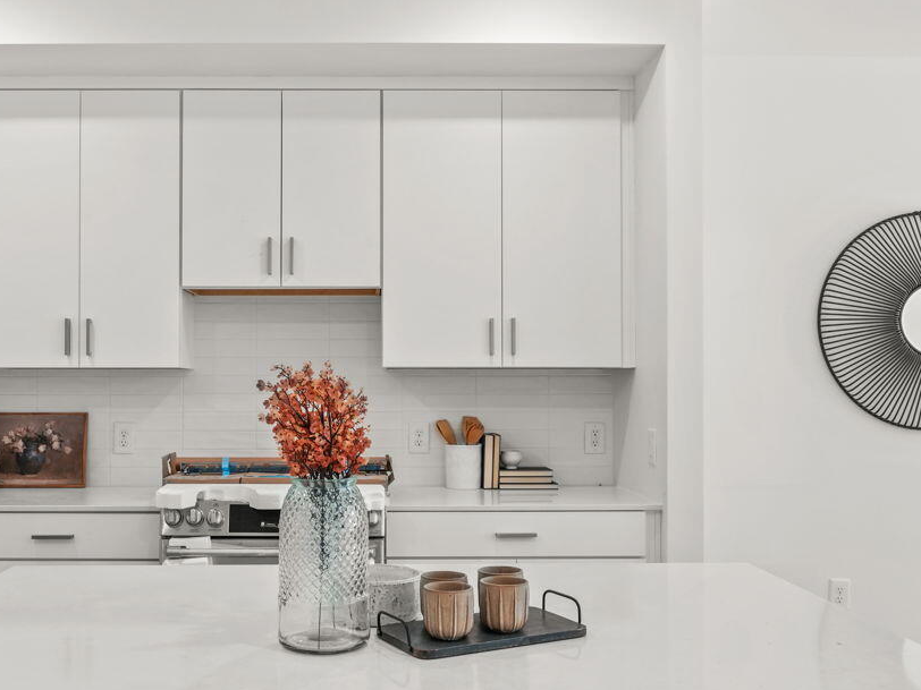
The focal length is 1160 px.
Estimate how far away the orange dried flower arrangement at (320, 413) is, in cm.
166.3
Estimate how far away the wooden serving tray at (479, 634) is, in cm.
178.9
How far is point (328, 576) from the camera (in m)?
1.74
